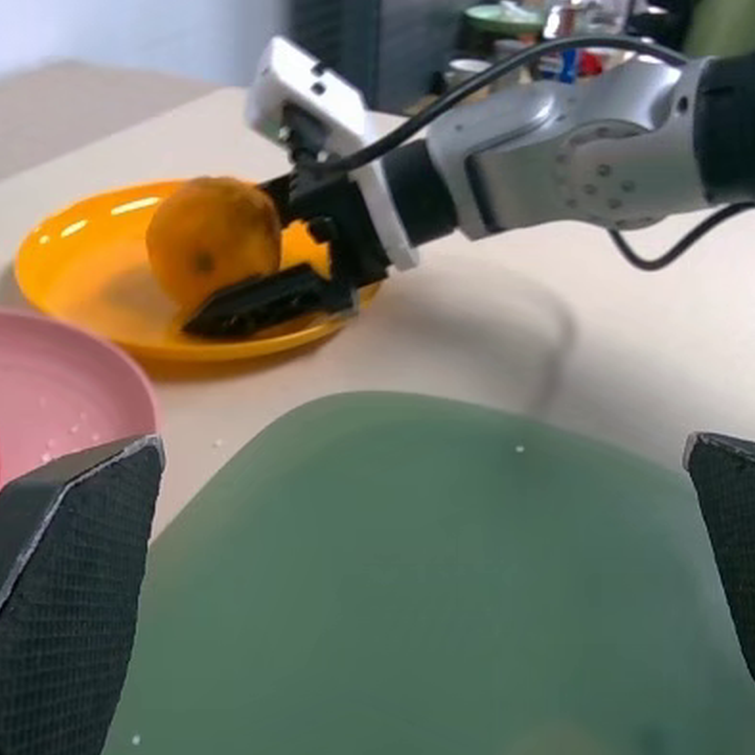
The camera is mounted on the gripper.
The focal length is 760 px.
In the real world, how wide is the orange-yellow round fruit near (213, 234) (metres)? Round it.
0.07
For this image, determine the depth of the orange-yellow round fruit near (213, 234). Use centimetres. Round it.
36
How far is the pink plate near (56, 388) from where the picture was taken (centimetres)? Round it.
33
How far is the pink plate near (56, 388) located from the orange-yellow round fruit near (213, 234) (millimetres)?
102
